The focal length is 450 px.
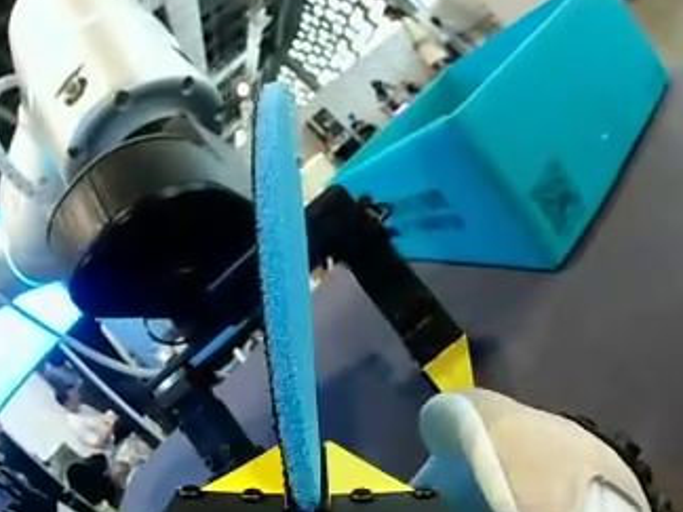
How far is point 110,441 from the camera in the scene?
3.304 meters

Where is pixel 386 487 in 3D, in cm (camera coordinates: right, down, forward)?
(1.1, 5.0, 8.7)

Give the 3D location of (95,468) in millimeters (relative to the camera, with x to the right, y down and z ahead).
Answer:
(-2052, 1781, 3008)

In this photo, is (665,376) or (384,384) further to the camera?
(384,384)

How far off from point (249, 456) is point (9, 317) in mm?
1849

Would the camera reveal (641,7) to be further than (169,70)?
Yes

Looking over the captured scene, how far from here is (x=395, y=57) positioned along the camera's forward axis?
6.942 metres

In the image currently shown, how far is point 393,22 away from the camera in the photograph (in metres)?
6.710

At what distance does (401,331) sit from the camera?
0.544 feet

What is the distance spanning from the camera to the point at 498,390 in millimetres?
266

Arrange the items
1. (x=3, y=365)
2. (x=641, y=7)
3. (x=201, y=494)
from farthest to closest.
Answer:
(x=641, y=7), (x=3, y=365), (x=201, y=494)

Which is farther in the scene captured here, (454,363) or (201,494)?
(454,363)

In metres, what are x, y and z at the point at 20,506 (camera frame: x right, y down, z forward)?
(-1.093, 0.852, 1.041)

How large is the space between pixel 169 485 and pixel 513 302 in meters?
0.557

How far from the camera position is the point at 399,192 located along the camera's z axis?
436mm

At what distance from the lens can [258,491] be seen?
0.082m

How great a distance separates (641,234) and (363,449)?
0.265 meters

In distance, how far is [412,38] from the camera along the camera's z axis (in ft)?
21.997

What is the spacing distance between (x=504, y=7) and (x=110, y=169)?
6.538m

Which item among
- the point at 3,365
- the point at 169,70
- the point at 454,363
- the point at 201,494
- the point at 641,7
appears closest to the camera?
the point at 201,494

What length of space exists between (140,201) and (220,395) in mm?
727

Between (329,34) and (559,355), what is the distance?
8.169 m

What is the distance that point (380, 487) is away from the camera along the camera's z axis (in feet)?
0.284
